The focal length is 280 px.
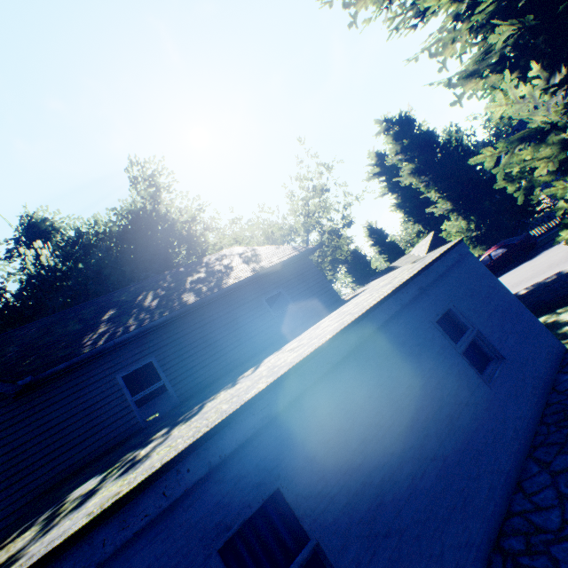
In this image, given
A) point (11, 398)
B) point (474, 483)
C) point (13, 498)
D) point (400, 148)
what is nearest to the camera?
point (474, 483)

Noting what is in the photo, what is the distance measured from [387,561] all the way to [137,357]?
728cm

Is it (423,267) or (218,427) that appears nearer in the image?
(218,427)

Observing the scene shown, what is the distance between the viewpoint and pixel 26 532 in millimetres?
3568

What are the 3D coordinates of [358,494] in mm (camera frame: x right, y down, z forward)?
(946, 2660, 3584)

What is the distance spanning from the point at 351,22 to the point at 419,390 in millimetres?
10450

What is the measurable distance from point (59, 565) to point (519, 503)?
564cm

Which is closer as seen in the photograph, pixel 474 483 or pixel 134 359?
pixel 474 483

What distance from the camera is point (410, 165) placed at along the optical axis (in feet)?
82.5

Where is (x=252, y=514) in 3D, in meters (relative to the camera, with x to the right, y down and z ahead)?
(-0.37, 2.71, 3.35)

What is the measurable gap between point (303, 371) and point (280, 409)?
0.63 m

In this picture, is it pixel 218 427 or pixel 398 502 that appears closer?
pixel 218 427

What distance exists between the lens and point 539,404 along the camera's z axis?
215 inches

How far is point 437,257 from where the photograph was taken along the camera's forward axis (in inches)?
261

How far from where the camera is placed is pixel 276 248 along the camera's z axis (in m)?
13.9

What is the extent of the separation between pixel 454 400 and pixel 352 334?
6.89 feet

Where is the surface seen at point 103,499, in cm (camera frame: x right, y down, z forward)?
(-189, 226, 298)

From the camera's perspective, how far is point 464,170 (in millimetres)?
22094

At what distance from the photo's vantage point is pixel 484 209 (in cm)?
2120

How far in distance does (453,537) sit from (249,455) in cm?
291

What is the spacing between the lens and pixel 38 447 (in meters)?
6.46

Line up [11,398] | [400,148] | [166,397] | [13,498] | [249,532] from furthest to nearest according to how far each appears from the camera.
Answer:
[400,148]
[166,397]
[11,398]
[13,498]
[249,532]

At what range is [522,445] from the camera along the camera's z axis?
190 inches
